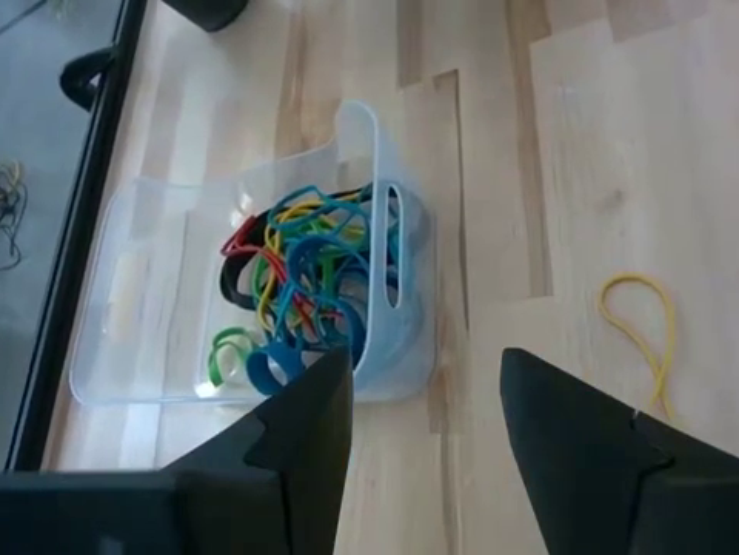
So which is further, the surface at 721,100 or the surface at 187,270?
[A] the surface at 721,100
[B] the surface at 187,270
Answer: [B]
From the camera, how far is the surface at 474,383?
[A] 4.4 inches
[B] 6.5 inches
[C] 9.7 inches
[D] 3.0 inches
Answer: [C]
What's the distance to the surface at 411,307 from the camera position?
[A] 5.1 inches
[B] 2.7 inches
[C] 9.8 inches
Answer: [C]
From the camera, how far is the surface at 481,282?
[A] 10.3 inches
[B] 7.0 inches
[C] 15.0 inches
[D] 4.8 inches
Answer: [A]
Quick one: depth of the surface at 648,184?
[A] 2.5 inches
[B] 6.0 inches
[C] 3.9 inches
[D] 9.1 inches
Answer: [D]
